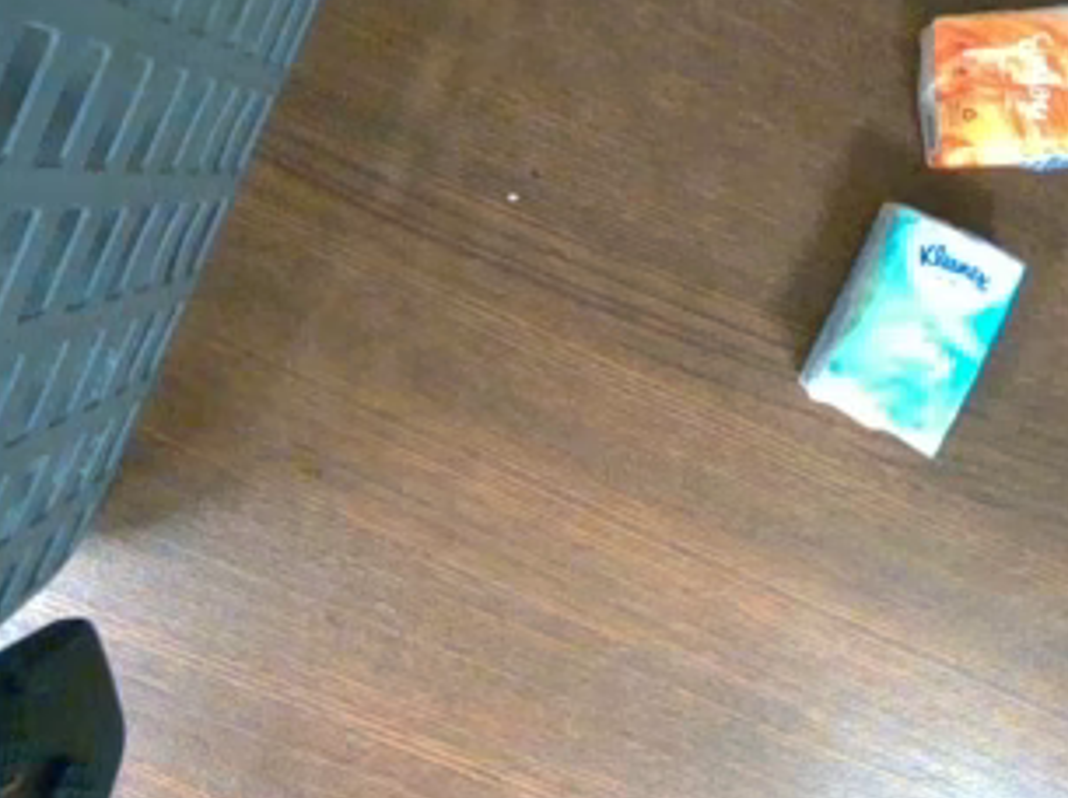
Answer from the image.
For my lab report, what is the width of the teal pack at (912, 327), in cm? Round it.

5 cm.

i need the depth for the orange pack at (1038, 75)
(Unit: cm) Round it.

40 cm.

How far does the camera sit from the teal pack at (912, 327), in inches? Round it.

15 in.

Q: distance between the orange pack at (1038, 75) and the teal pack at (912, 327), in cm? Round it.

10 cm.

